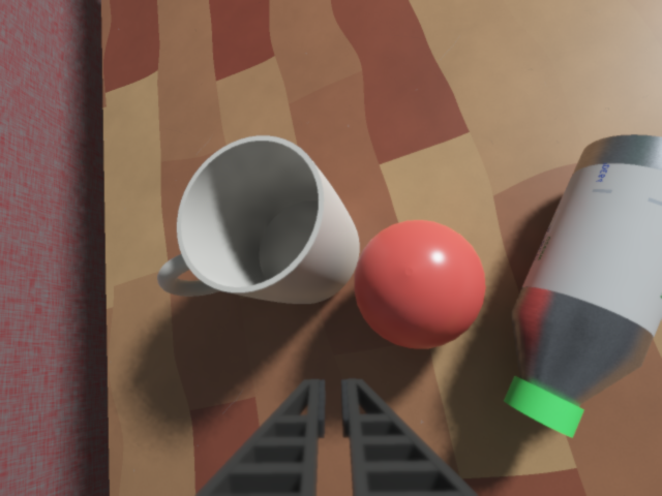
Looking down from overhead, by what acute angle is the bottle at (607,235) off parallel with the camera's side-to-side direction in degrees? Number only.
62
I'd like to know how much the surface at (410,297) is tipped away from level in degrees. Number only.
22
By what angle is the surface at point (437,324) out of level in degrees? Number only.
50
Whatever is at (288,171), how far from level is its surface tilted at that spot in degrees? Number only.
88
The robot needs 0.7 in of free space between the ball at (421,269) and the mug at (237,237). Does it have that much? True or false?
False.
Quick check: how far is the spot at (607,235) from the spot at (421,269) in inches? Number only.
3.1
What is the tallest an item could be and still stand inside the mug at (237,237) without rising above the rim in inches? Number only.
3.1
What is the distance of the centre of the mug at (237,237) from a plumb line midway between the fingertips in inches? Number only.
3.9
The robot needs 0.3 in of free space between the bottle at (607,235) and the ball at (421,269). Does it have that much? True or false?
True.
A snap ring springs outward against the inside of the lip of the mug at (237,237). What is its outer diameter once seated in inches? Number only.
3.0
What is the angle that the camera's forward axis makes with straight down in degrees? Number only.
23
